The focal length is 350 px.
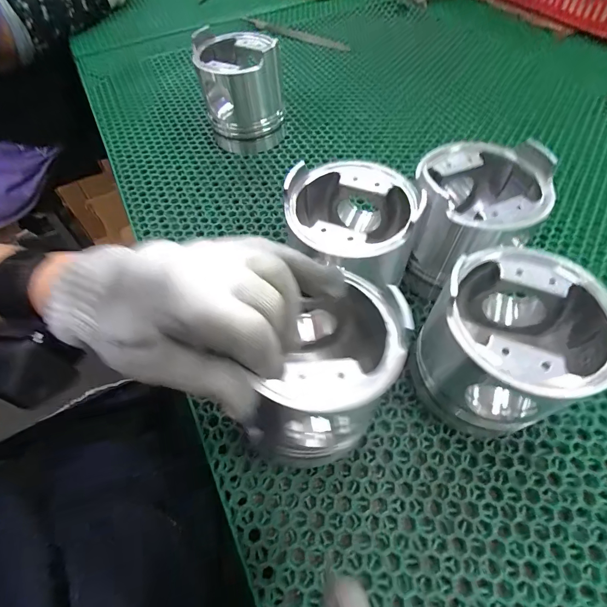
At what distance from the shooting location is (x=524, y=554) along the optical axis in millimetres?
219

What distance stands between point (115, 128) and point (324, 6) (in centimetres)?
48.5

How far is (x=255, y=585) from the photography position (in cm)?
21.8

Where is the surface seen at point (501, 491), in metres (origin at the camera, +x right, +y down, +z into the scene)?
(0.135, 0.129, 0.238)

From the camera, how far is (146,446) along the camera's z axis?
1.294 feet

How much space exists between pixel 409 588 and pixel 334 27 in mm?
801

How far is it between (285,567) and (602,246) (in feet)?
1.320

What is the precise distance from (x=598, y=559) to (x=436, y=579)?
102 mm

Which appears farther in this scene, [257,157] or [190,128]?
[190,128]

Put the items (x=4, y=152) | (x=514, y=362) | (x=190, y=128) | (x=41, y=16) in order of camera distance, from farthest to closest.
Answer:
(x=4, y=152) > (x=41, y=16) > (x=190, y=128) > (x=514, y=362)

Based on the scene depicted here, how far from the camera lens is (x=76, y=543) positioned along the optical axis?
272 mm

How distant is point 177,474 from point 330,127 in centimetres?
47.5

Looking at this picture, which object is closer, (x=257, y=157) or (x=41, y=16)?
(x=257, y=157)

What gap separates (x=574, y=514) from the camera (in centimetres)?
22.9

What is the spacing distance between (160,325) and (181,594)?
0.290 m

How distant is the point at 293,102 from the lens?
500mm

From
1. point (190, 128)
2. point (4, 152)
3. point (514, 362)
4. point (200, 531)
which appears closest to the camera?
point (514, 362)

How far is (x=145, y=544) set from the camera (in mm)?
308

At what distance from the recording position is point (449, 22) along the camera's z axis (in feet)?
2.013

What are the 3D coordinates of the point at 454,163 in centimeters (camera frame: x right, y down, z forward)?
(12.2, -11.3, 28.1)

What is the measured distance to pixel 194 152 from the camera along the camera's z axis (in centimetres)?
46.2

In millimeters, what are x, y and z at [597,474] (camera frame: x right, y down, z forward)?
(203, 118, 241)

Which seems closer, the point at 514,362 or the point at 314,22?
the point at 514,362
